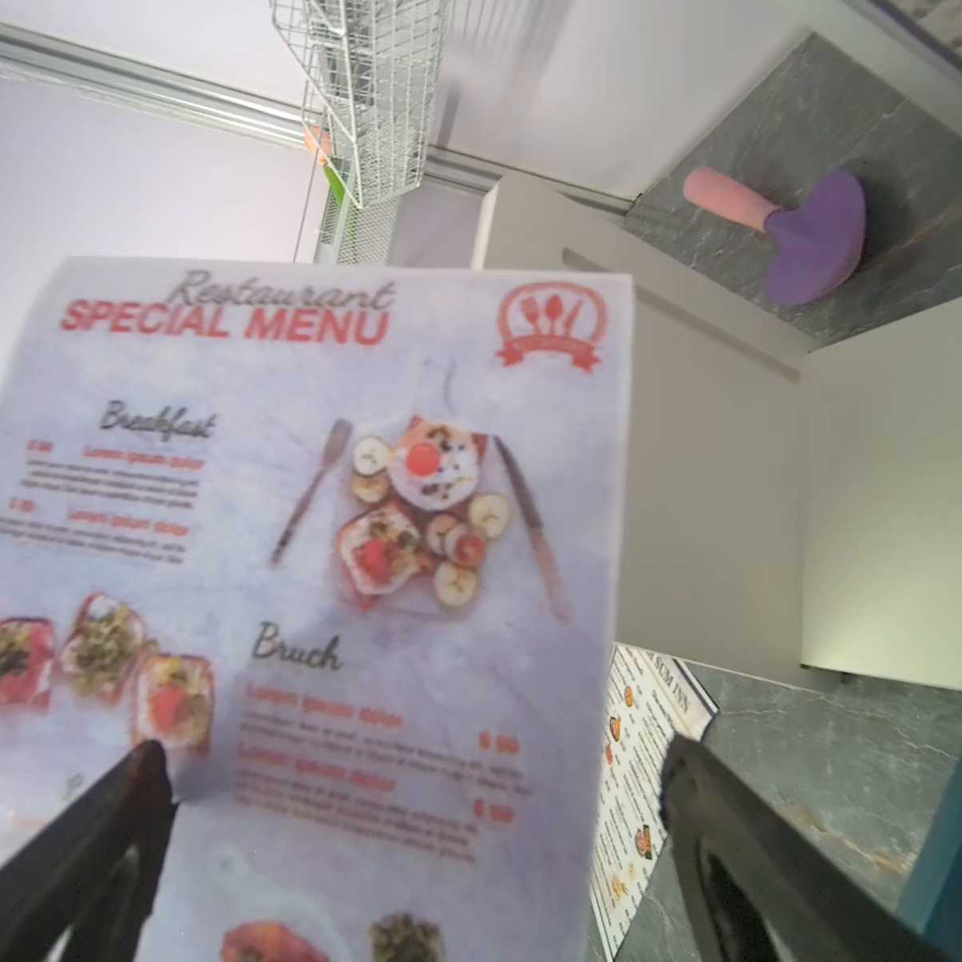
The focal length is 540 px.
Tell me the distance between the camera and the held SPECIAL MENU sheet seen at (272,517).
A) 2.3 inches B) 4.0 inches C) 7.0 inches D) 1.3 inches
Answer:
B) 4.0 inches
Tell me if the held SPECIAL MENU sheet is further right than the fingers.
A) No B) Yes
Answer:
A) No
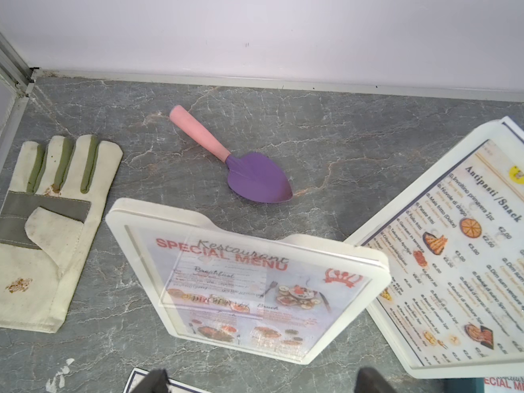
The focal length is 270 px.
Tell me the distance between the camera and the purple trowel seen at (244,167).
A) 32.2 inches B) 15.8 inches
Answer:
B) 15.8 inches
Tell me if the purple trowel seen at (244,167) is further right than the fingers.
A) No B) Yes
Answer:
A) No
